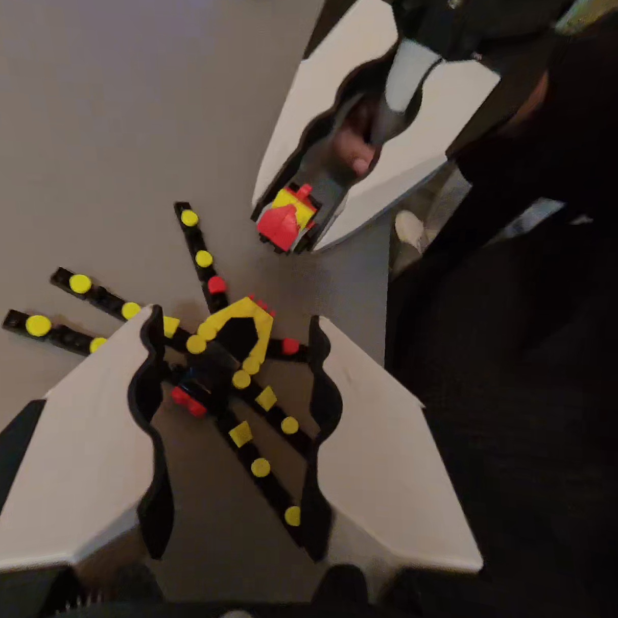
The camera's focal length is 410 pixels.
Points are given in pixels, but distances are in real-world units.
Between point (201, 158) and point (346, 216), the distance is 5 in.
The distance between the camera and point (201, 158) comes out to 10 in.
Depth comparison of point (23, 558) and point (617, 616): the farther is point (617, 616).
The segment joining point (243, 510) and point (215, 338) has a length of 3 in.
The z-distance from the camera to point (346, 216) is 7 in.
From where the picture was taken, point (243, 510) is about 6 in away.
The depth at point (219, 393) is 7 in.
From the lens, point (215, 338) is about 7 in away.
